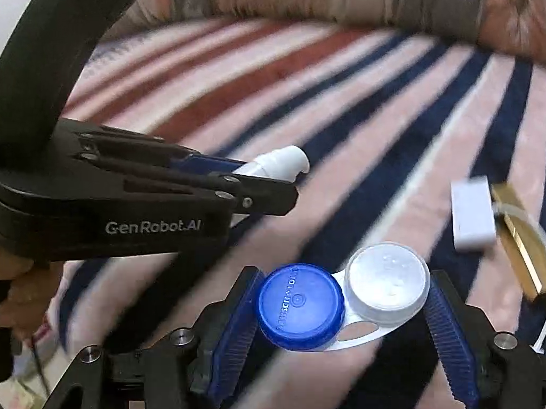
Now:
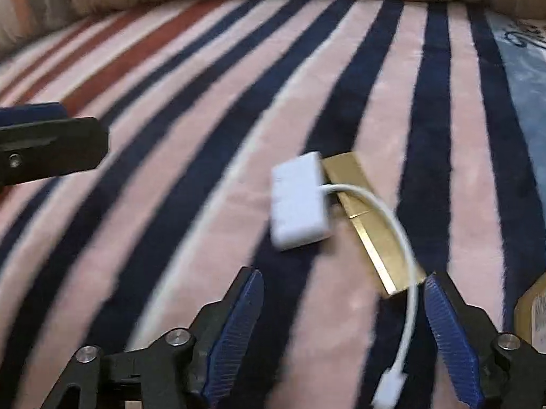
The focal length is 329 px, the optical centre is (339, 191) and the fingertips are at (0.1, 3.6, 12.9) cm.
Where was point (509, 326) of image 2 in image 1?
out of view
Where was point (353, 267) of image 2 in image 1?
[507, 271]
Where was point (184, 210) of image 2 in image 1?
[370, 206]
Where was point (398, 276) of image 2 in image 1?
[544, 282]
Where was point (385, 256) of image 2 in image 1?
[536, 266]
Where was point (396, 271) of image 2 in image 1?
[543, 278]
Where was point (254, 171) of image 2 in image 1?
[430, 187]
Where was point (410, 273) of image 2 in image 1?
out of view
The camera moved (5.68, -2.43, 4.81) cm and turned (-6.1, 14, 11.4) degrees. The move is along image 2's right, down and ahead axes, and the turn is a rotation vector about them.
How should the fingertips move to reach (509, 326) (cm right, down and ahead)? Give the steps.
Match in image 1: out of view, so can't triangulate
Depth ≈ 13.5 cm
Right of the camera ≈ 8.3 cm
Down from the camera ≈ 6.6 cm
Offset = (right, down, depth) − fingertips = (8.3, 6.6, 13.5) − (0.1, 3.6, 12.9) = (8.2, 3.0, 0.6) cm
Would the fingertips close on that exact spot? no
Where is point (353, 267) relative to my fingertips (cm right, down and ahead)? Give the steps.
Match in image 1: (507, 271)
Lens distortion: too large to triangulate
Depth ≈ 15.9 cm
Right of the camera = (x − centre x) × depth / focal length = (353 − 339) × 15.9 / 329 = 0.7 cm
Down from the camera = (y − centre y) × depth / focal length = (267 − 191) × 15.9 / 329 = 3.7 cm
Offset = (right, down, depth) − fingertips = (0.7, 3.7, 15.9) − (0.1, 3.6, 12.9) = (0.6, 0.1, 3.0) cm
Would the fingertips close on that exact spot? no
